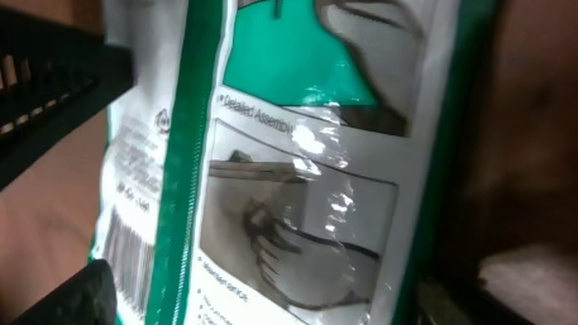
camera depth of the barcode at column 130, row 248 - 0.152 m.
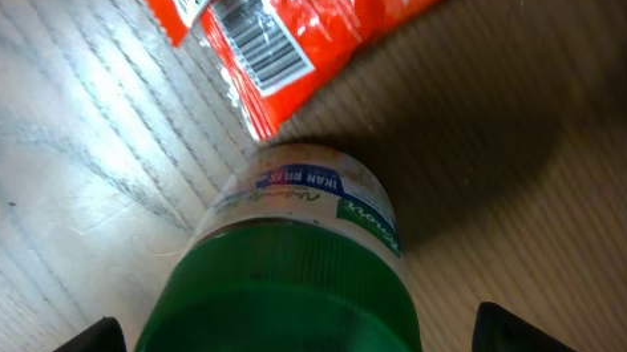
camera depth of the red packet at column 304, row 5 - 0.109 m.
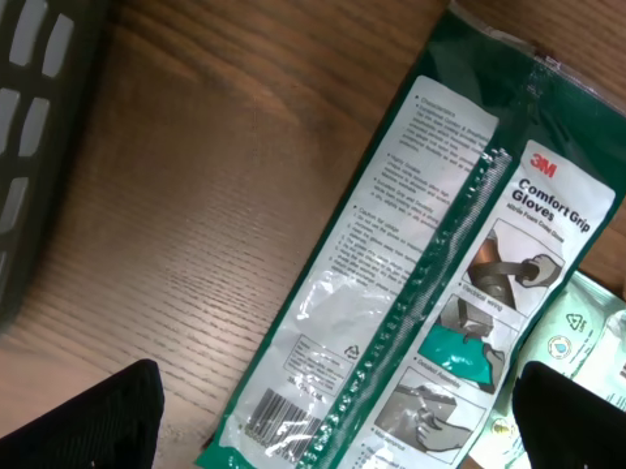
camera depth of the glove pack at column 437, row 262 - 0.227 m.
